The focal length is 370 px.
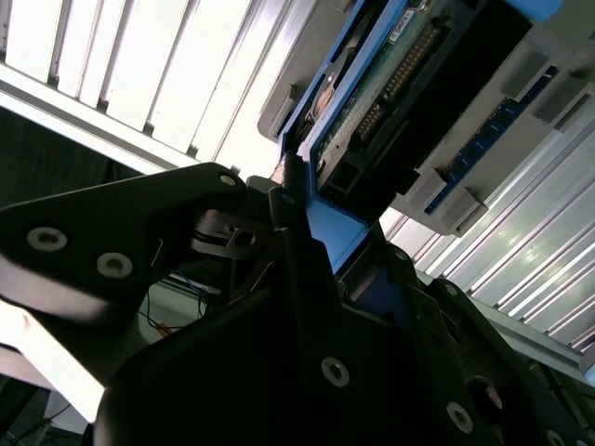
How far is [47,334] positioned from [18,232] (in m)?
0.019

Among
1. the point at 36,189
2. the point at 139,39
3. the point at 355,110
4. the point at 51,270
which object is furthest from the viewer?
the point at 36,189

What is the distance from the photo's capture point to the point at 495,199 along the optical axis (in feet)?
1.093

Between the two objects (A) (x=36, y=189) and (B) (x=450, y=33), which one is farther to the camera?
(A) (x=36, y=189)

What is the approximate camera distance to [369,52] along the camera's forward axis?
0.134 meters

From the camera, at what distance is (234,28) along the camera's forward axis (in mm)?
267

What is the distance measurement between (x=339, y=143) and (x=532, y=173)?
27.0 cm

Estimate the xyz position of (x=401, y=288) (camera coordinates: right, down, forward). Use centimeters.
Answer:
(3.0, 1.9, 10.4)

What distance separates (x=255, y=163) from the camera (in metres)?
0.323

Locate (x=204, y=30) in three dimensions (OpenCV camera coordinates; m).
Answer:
(-0.067, -0.140, 0.268)

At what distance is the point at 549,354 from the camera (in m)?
0.440

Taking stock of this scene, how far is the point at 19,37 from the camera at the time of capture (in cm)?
27.4

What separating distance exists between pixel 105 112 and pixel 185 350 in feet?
0.988

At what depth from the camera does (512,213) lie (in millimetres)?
340

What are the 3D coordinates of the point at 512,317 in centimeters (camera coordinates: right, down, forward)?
(24.3, 10.9, 41.0)

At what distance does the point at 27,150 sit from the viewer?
1187 mm

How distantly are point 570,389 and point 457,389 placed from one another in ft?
6.002

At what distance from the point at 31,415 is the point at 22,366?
222.8 cm

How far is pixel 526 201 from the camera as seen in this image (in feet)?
1.094

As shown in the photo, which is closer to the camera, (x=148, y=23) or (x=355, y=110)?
(x=355, y=110)

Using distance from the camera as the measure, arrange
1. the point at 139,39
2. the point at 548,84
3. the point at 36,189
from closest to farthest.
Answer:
the point at 548,84, the point at 139,39, the point at 36,189

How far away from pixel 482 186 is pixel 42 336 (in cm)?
33.1
